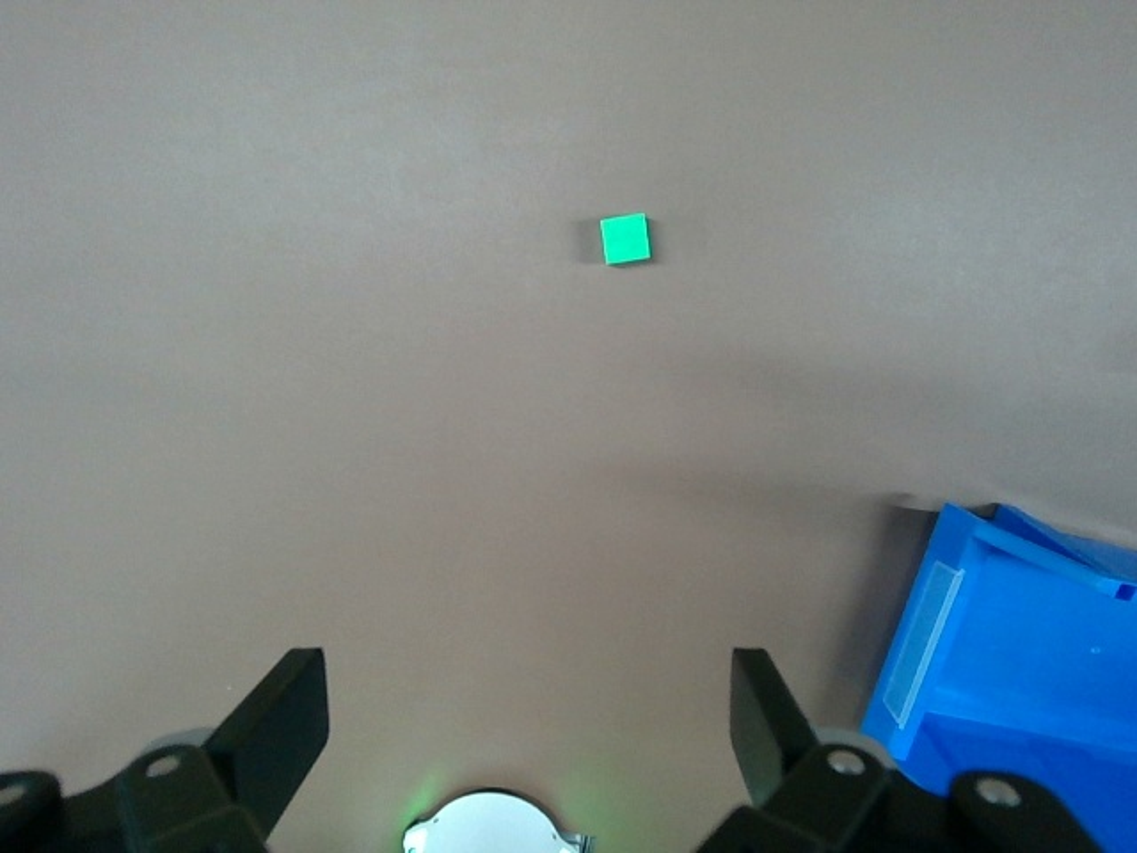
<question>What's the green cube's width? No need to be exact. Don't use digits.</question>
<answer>Thirty-seven millimetres.</answer>
